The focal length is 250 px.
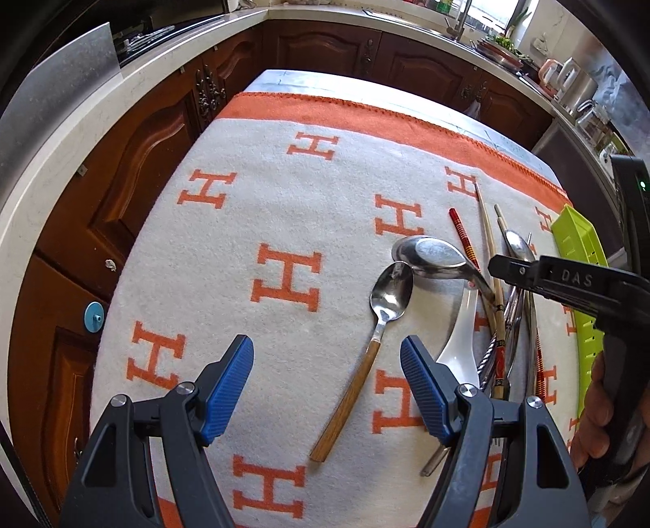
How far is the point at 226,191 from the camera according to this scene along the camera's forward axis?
196mm

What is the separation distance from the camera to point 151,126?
0.238 meters

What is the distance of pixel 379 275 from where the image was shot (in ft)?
0.583

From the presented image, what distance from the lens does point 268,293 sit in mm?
166

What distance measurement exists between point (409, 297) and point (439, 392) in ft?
0.334

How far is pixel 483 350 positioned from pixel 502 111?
97.0 cm

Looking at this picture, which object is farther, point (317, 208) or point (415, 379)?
point (317, 208)

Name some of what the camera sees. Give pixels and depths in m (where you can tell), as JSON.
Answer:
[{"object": "white ceramic spoon", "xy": [463, 337], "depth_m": 0.165}, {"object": "small metal spoon", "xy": [392, 293], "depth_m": 0.170}, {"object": "pale countertop", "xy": [61, 134]}, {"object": "orange-and-grey blanket", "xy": [284, 203], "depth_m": 0.198}]

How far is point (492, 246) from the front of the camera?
206 millimetres

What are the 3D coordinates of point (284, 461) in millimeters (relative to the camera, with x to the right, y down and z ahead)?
(-24, 115, 122)

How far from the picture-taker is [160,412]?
0.198 feet

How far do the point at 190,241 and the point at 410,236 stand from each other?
6.90 inches

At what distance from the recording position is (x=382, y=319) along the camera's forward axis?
0.166 meters

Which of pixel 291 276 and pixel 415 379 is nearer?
pixel 415 379

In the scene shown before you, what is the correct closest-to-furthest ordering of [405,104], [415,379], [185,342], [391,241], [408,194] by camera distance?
[415,379] → [185,342] → [391,241] → [408,194] → [405,104]

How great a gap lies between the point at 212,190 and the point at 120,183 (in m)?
0.160

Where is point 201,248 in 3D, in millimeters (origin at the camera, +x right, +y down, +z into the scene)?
(-93, -20, 172)

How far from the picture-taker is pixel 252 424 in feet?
0.427
